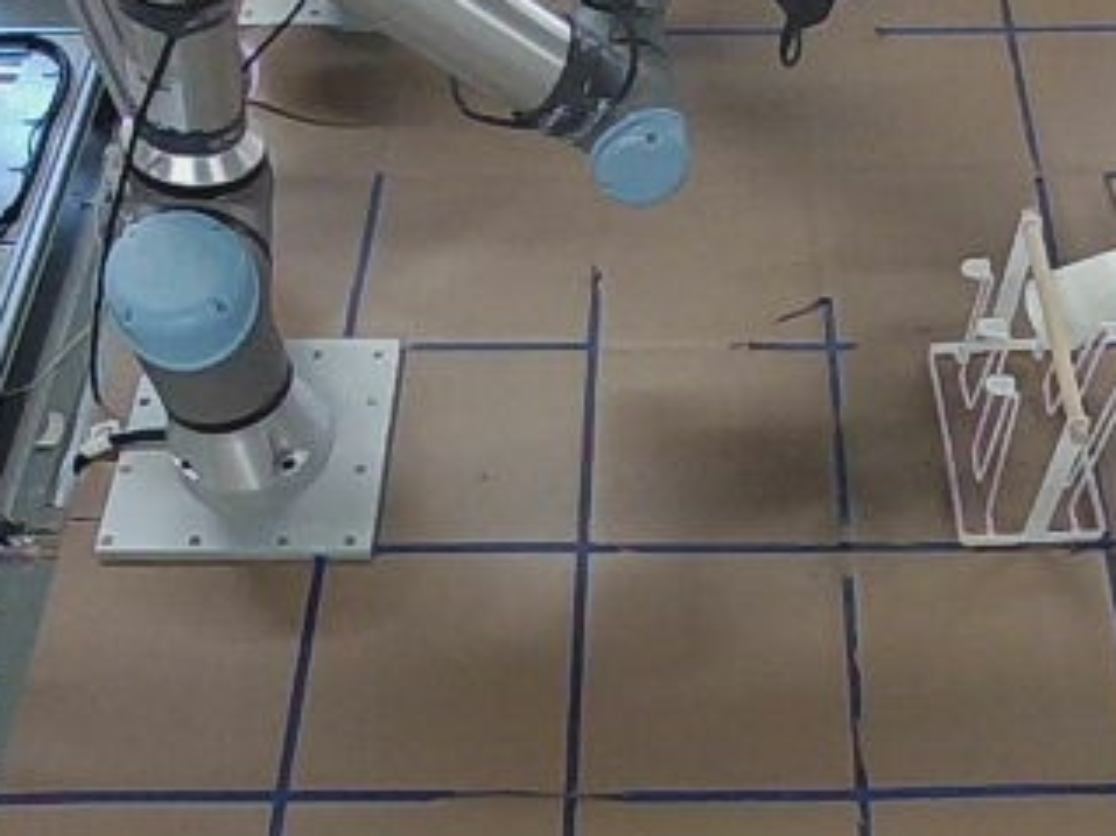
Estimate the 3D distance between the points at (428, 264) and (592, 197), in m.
0.195
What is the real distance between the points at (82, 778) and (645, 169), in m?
0.672
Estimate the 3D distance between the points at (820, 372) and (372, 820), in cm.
60.4
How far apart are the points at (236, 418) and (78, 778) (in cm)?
32.9
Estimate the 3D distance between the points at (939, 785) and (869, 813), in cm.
6.3
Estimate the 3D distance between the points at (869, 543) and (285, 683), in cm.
53.1
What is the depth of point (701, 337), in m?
1.302
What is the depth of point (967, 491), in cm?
119.8
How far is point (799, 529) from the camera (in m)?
1.188
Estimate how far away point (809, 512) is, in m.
1.197
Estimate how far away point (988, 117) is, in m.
1.459
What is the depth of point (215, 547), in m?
1.178
